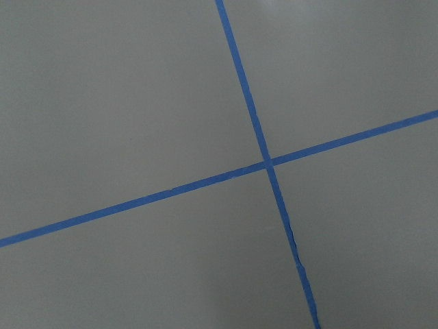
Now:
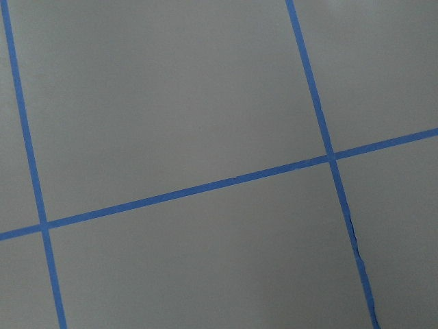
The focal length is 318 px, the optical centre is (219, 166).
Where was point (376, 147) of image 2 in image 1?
[313, 150]
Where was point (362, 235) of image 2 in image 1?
[302, 241]
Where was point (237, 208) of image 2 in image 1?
[174, 221]
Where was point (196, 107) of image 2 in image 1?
[125, 118]
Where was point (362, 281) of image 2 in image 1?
[303, 287]
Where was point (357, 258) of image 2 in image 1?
[298, 264]
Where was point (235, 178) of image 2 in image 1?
[170, 190]
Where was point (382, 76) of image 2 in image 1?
[317, 78]
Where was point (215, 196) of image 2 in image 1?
[151, 210]
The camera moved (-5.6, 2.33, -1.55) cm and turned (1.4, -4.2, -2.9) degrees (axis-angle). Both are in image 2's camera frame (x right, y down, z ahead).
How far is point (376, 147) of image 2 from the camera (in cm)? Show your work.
Same point in image 1: (313, 150)
Lens distortion: small
Without the rotation = (313, 150) rotated by (-1.4, 4.2, 2.9) degrees = (339, 163)
Disparity in x = 339 - 376 = -37 px
Pixels from centre = 339 - 219 = 120 px
Depth = (focal length * move right - pixels from centre * move ahead) / disparity = (318 * (-5.6) - 120 * (-1.55)) / (-37) = (-1780.8 - (-186)) / (-37) = -1594.8 / (-37) = 43.1 cm
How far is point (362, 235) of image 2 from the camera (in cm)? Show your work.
Same point in image 1: (302, 241)
Lens distortion: small
Without the rotation = (302, 241) rotated by (-1.4, 4.2, 2.9) degrees = (324, 256)
Disparity in x = 324 - 362 = -38 px
Pixels from centre = 324 - 219 = 105 px
Depth = (focal length * move right - pixels from centre * move ahead) / disparity = (318 * (-5.6) - 105 * (-1.55)) / (-38) = (-1780.8 - (-162.75)) / (-38) = -1618.05 / (-38) = 42.6 cm
